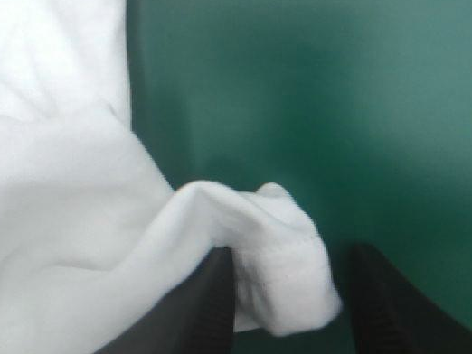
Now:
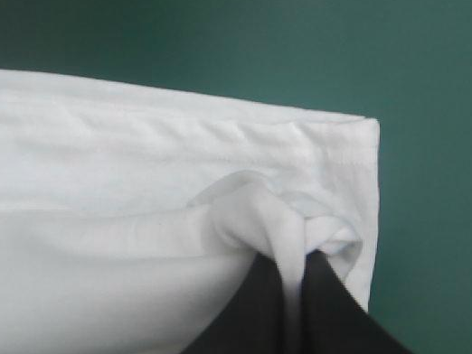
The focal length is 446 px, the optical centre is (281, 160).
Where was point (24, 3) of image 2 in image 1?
out of view
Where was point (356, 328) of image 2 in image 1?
on the gripper
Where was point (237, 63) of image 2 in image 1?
out of view
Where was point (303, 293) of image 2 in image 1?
on the gripper
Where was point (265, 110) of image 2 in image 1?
out of view
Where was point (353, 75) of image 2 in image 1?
out of view
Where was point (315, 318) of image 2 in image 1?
on the gripper
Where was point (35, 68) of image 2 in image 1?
out of view
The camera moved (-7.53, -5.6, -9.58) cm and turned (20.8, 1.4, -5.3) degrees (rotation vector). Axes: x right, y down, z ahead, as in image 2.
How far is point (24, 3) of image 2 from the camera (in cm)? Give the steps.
Same point in image 1: out of view, so can't triangulate
Estimated depth ~ 22.7 cm
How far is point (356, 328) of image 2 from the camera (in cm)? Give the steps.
Same point in image 1: it moves with the camera, so can't triangulate
Estimated depth ~ 7.9 cm
